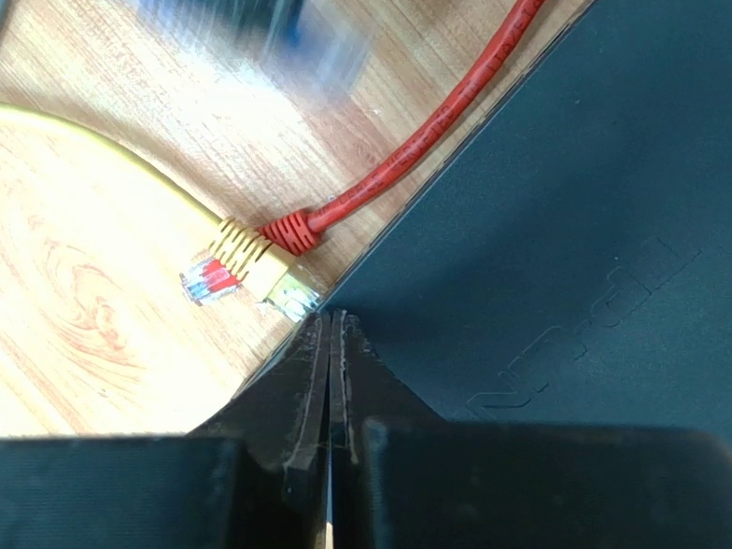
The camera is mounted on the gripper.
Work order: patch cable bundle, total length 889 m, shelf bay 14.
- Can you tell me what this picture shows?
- A dark gripper points at the plug ends of a yellow and a red network cable on a wood-grain surface, beside a large dark panel and a blurry blue object.
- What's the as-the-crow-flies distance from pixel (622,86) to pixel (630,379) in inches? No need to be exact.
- 3 inches
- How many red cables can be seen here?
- There is one red cable.
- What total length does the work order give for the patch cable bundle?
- 889 m
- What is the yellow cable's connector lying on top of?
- It is lying across the end of the red cable.
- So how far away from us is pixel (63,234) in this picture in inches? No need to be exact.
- 7 inches
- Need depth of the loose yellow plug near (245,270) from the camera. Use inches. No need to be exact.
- 7 inches
